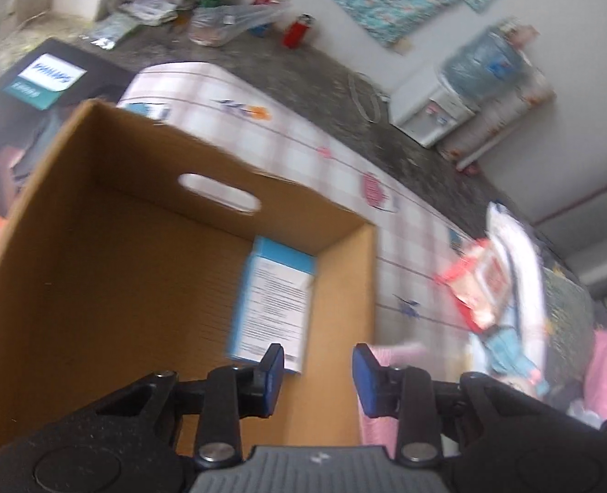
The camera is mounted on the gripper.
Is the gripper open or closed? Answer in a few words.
The gripper is open.

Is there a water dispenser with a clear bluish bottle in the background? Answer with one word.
Yes

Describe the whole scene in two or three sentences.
A black gripper is poised over a brown cardboard container with a blue and white item inside it. The container sits on a pale checked cloth with small colourful pictures, with assorted items to the right. Behind it is a grey floor with a water dispenser lying at an angle in the view, near a pale wall.

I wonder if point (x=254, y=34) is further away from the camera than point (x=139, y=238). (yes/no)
Yes

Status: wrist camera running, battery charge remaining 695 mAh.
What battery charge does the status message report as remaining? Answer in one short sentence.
The remaining battery charge is 695 mAh.

